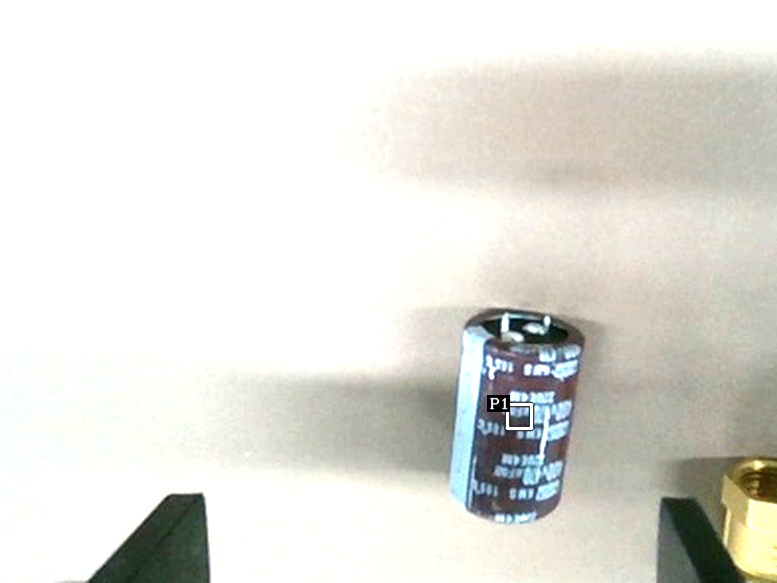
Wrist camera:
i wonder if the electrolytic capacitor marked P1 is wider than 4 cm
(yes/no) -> no
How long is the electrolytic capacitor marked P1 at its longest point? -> approximately 5.3 cm
